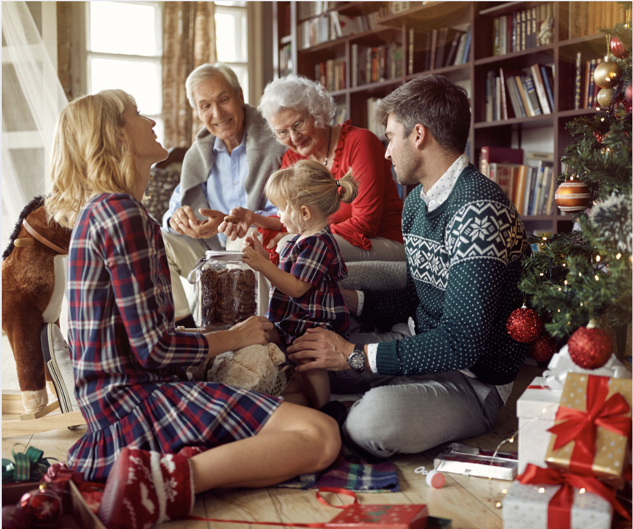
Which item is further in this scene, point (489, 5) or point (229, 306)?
point (489, 5)

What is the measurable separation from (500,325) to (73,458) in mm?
1099

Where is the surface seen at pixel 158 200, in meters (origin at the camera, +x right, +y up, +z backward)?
(-0.81, 0.33, -3.10)

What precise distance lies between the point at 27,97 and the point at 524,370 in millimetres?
2476

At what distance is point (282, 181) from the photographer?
177 cm

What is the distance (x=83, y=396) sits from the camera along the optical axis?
132 centimetres

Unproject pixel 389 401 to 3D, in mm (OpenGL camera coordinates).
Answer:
(182, -341, -1493)

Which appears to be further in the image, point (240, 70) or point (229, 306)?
point (240, 70)

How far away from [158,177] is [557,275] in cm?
219

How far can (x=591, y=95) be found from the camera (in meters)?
2.80

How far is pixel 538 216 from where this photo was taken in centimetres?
301

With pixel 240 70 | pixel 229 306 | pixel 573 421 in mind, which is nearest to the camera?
pixel 573 421

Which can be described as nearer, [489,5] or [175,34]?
[489,5]

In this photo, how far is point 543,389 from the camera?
1.31 metres

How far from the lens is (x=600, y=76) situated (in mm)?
1410

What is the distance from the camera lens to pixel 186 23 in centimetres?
420

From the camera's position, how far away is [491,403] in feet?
5.51

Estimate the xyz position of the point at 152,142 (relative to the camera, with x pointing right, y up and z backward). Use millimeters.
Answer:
(-398, 296, -1457)

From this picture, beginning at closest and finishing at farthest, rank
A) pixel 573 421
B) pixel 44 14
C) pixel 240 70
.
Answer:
1. pixel 573 421
2. pixel 44 14
3. pixel 240 70

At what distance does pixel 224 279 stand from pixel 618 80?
45.0 inches

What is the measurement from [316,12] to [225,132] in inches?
67.6

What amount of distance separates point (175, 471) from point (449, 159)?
106 centimetres

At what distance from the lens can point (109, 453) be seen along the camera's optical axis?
4.29 feet
